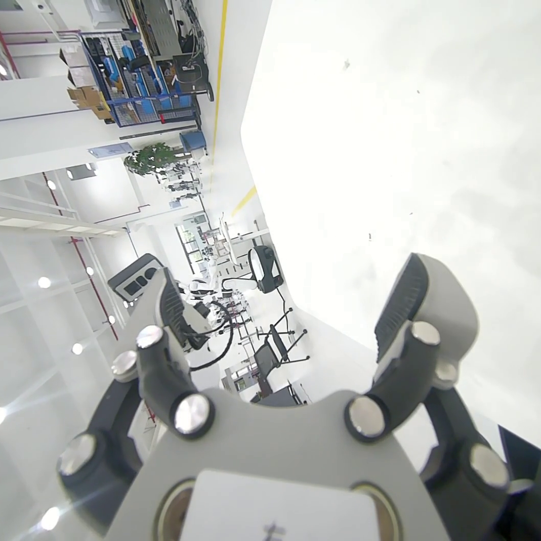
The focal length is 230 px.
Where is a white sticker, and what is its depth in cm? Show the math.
Position in the image: (231, 506)
Edges: (189, 505), (374, 505)
Apparent size = 374 − 189 = 185 px
Physical size ≈ 3.6 cm
Depth = focal length × physical size / apparent size = 230 × 3.6 / 185 = 4.5 cm
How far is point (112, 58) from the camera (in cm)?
354.1
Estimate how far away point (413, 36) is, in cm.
18.6
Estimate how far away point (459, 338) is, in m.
0.073
